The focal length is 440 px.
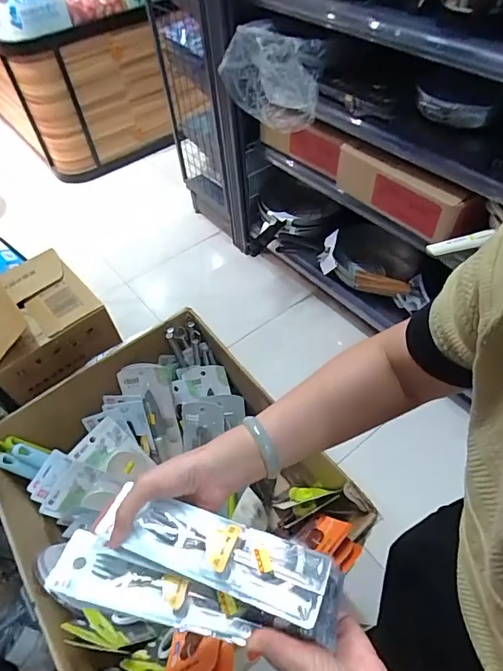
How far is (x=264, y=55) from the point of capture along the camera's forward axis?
1253 millimetres

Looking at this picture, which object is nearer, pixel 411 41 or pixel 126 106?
pixel 411 41

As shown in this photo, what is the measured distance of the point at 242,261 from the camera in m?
1.960

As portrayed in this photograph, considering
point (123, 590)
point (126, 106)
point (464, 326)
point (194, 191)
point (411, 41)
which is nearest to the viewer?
point (464, 326)

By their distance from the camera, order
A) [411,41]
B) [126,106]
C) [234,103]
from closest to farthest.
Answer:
[411,41] < [234,103] < [126,106]

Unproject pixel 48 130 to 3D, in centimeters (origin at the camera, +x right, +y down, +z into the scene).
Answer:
(-101.8, -103.1, 221.8)

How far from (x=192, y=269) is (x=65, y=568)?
5.291 feet

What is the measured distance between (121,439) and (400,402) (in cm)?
54.1

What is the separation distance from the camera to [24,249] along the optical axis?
230.4 centimetres

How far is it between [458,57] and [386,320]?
29.55 inches

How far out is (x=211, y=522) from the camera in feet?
1.299

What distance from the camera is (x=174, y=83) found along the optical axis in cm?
211.9

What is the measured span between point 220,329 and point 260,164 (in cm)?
66.7

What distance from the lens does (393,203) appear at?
124.3 centimetres

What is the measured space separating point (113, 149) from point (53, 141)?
0.331 metres

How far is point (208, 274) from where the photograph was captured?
194.8 cm

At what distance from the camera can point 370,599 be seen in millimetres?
1126

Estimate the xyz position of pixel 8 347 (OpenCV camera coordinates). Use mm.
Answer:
(-394, 19, 716)

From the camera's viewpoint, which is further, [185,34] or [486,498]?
[185,34]

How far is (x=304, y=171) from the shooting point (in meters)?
1.509

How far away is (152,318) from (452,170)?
47.55 inches

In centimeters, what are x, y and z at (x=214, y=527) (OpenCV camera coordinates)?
(-3.2, 16.9, 39.0)
